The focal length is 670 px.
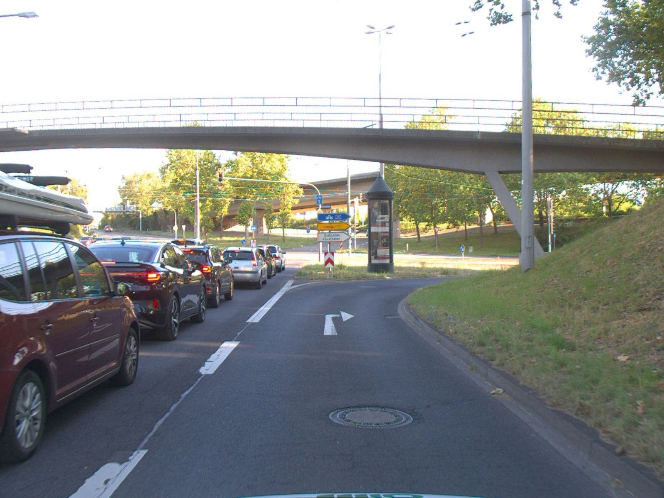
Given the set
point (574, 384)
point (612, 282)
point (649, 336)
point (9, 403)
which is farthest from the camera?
point (612, 282)

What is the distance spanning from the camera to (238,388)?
698 centimetres

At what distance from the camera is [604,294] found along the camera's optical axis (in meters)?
12.1

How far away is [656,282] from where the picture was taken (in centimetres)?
1136

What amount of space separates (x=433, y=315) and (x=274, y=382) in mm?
5780

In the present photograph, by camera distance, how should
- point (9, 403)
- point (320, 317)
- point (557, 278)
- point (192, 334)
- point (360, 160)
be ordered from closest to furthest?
1. point (9, 403)
2. point (192, 334)
3. point (320, 317)
4. point (557, 278)
5. point (360, 160)

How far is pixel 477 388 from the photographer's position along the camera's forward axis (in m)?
7.12

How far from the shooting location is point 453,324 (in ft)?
36.8

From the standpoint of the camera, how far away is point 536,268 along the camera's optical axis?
18.3 meters

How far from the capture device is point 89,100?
103 ft

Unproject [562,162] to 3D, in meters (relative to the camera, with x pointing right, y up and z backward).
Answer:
(9.44, 3.38, -27.38)

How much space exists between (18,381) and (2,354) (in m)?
0.28

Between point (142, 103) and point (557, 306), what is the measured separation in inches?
926

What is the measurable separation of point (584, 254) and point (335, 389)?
11.7m

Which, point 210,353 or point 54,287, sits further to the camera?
point 210,353

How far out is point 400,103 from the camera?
27.8 metres

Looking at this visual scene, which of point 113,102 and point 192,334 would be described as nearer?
point 192,334

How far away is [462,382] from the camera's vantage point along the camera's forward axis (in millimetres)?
7515

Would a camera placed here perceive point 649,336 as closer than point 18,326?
No

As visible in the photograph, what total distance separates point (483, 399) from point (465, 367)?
5.92ft

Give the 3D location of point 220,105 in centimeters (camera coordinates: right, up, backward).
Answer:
(-499, 611, -2989)

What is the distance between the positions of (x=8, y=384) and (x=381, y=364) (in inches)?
196

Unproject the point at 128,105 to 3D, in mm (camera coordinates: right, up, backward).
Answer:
(-9395, 6300, -30868)
